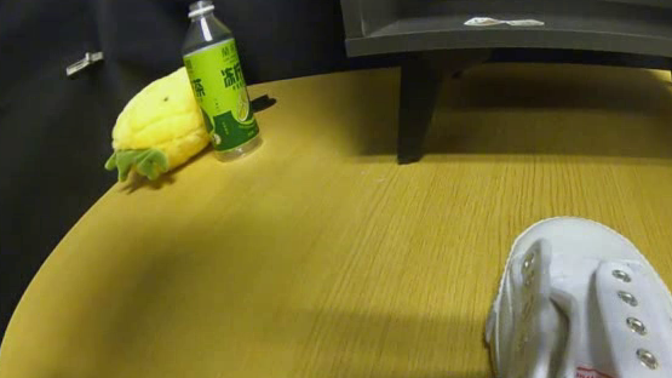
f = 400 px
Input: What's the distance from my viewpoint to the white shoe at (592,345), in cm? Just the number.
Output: 9.2
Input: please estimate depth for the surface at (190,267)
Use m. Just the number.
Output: 0.294
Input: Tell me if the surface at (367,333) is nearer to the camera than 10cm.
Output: No.
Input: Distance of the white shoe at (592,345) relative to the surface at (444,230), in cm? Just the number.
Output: 15.5
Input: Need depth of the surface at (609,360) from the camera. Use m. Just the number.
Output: 0.083
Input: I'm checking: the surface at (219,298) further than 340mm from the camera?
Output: No.
